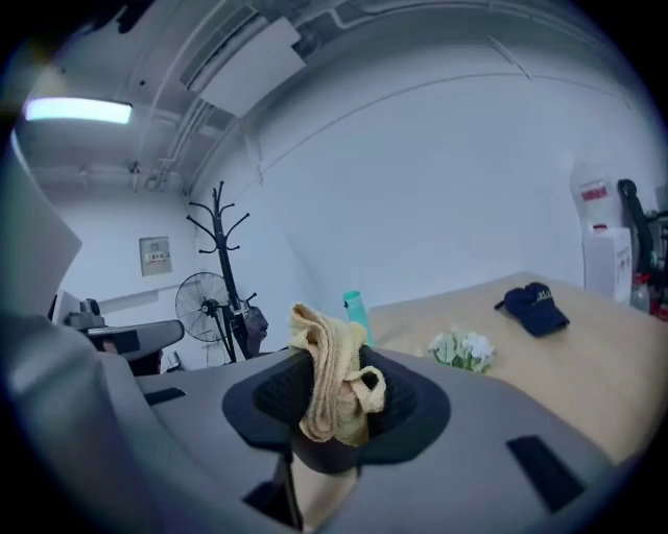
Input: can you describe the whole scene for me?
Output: it's a fisheye view of a room with plain white walls, with a gripper in front holding something yellowish. behind it there's a tan tabletop with a dark cap, some white flowers and a few items at the far right. over on the left there's a black coat rack, a fan and a bright ceiling light.
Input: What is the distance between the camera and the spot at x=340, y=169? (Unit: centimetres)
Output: 105.3
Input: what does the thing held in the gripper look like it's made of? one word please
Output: fabric
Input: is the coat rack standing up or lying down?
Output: standing upright
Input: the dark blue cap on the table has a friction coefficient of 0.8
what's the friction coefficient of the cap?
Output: the cap's friction coefficient is 0.8.
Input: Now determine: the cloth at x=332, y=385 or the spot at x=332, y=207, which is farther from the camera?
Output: spot at x=332, y=207
